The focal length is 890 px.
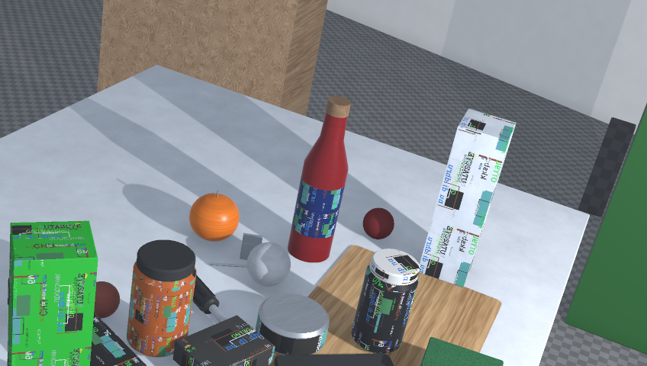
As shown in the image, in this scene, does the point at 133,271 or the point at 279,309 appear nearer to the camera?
the point at 133,271

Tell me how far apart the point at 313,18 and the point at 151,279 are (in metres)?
1.646

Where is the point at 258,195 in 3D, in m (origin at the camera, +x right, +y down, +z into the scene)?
(-0.100, 0.019, 1.364)

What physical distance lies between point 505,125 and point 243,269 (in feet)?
1.295

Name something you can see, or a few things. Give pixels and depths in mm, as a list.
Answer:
- screwdriver (207,300): 1072 mm
- box (224,346): 991 mm
- ball (268,264): 1124 mm

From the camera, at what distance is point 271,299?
1.071 metres

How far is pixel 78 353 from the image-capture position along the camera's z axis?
827 mm

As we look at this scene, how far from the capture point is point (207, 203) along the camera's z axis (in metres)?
1.198

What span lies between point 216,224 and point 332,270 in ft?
0.555

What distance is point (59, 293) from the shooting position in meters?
0.787

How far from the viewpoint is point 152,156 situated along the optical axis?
4.633 ft

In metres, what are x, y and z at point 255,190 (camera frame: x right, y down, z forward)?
(-0.104, 0.011, 1.378)

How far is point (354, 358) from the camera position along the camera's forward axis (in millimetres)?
1043

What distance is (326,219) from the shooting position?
119.7cm

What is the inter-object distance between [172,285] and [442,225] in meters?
0.416

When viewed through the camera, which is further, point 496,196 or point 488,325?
point 496,196

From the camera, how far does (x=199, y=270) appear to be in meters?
1.162
